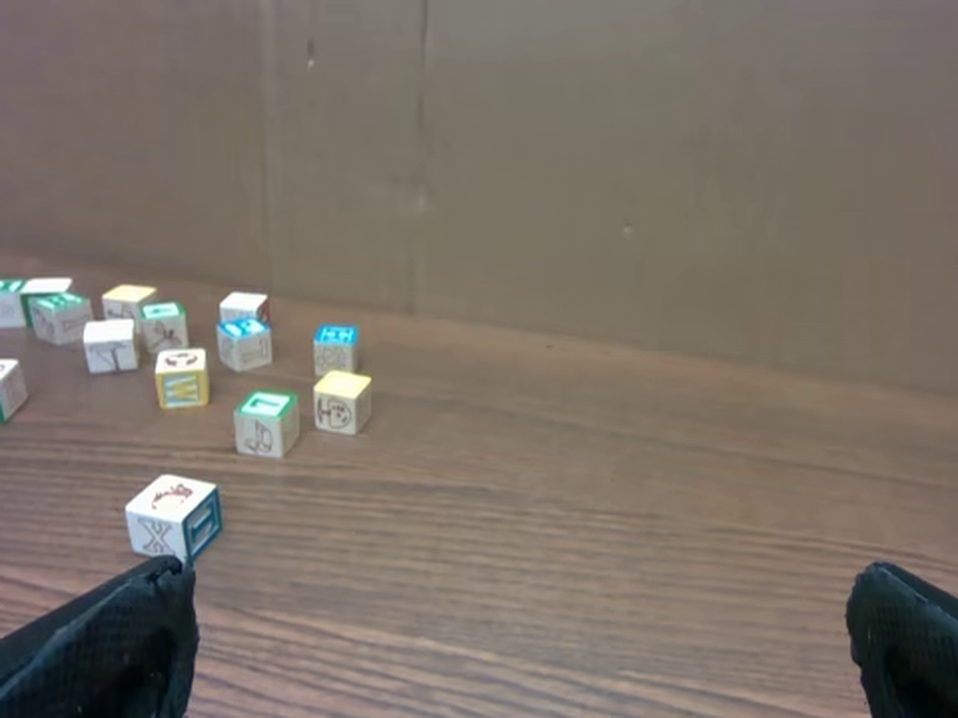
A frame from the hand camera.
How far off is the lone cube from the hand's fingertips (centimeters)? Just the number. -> 28.4
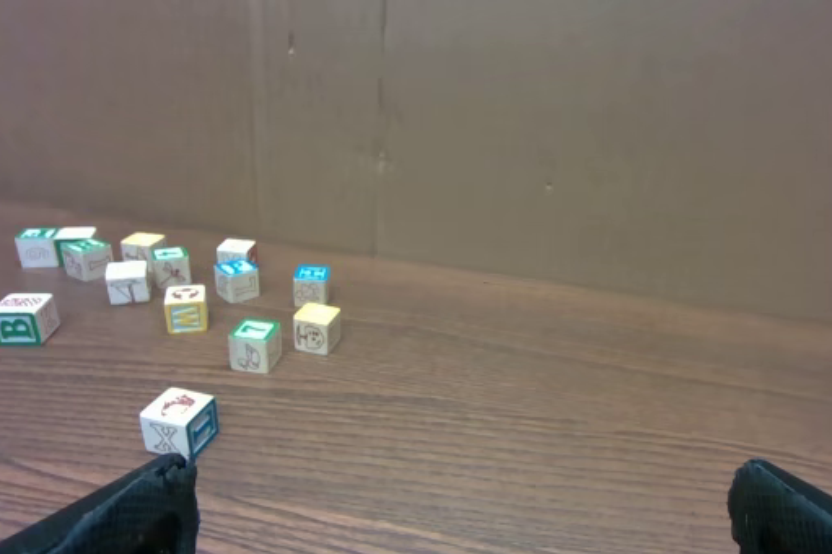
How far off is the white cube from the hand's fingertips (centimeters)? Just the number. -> 28.5
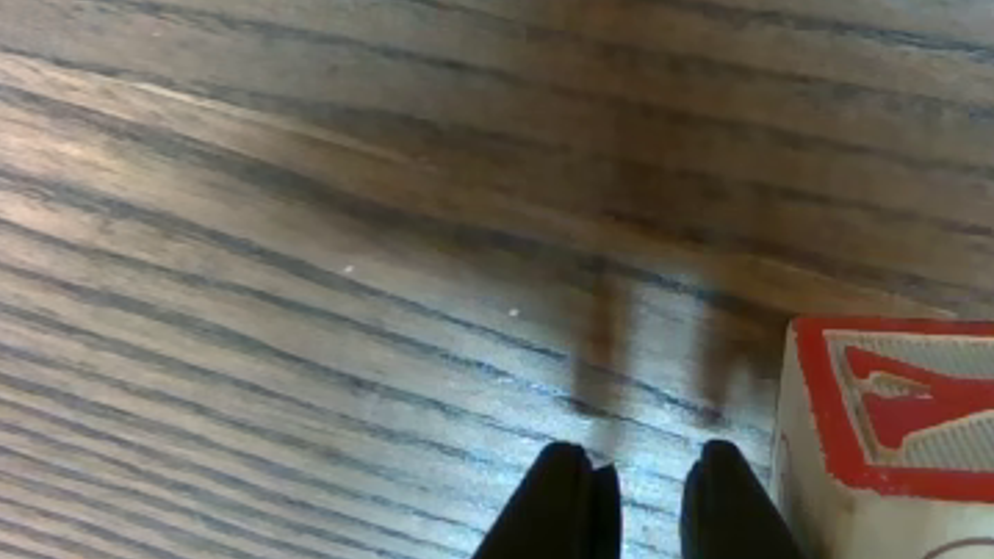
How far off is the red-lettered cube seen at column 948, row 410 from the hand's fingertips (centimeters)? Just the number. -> 3.6
